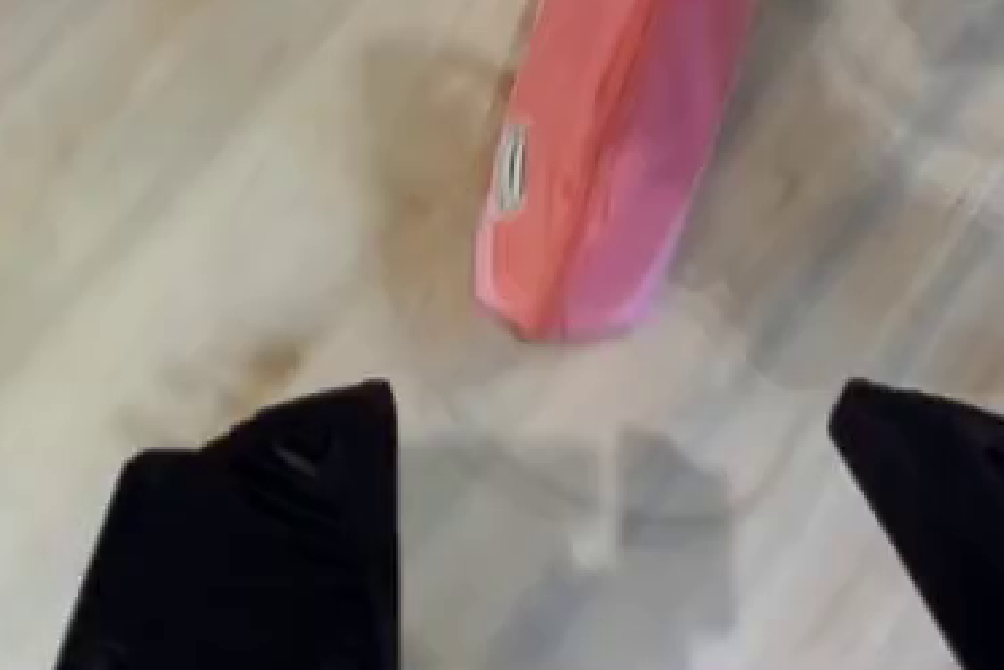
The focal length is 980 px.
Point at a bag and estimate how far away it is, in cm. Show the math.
Location: (625, 82)
Endpoints: (526, 57), (720, 115)
Size in the image = √((720 − 526)² + (115 − 57)²) = 202 px
Actual size ≈ 7.5 cm
Distance from the camera = focal length × actual size ÷ size in the image = 980 × 7.5 ÷ 202 = 36.4 cm
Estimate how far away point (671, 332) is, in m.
0.43
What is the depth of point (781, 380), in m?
0.42
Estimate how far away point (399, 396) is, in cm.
41.8
